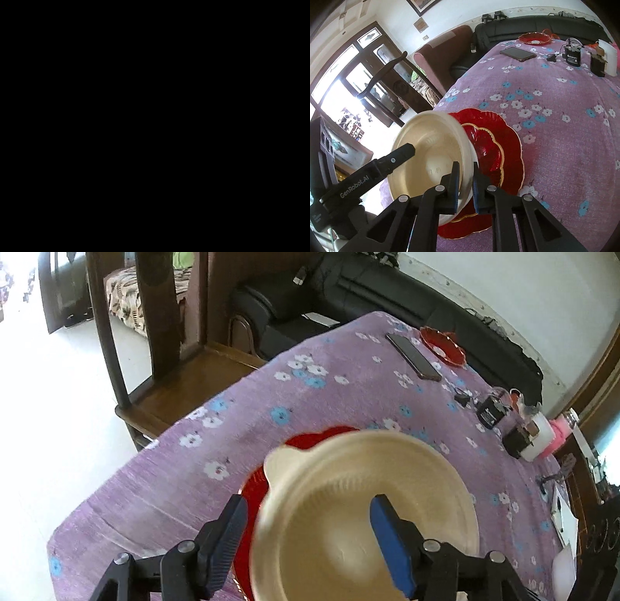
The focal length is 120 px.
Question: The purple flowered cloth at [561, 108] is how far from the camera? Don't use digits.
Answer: seven inches

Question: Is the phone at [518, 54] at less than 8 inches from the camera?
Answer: nope

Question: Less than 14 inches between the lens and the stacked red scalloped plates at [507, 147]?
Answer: yep

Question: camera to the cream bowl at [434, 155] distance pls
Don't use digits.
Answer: seven inches

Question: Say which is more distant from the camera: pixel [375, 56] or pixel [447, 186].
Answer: pixel [375, 56]

